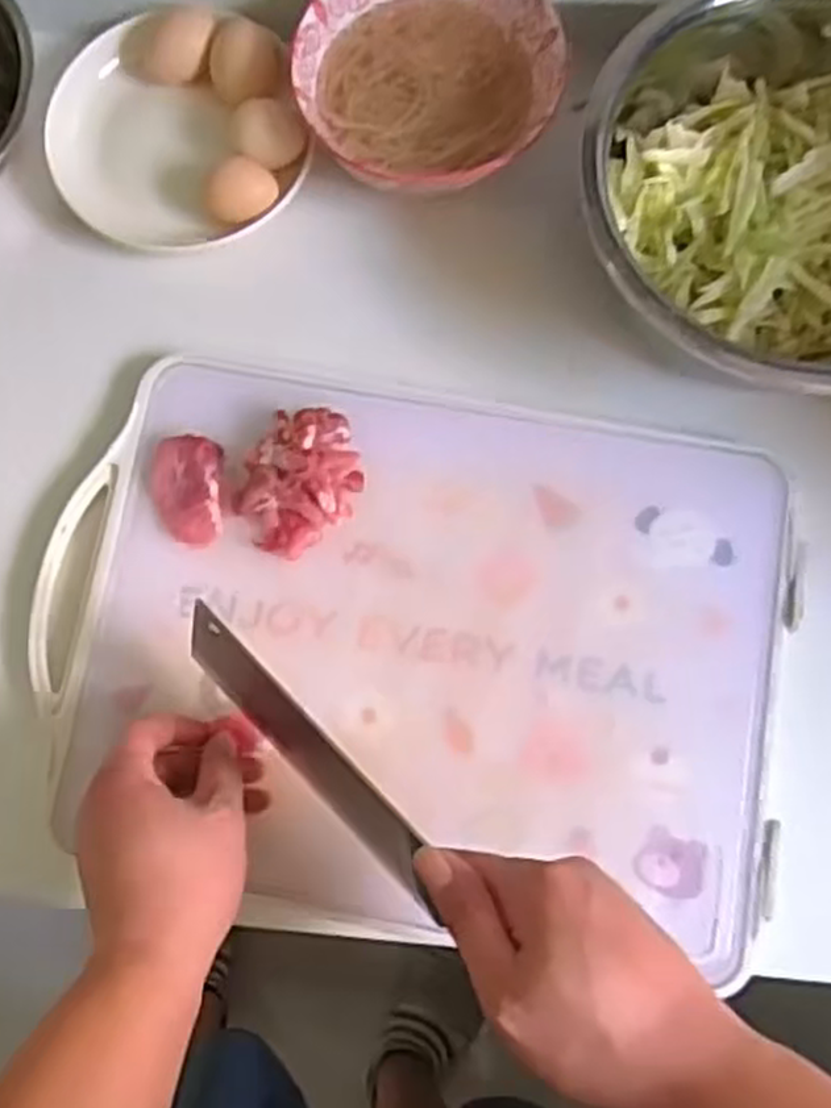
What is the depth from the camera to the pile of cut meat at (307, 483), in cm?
57.0
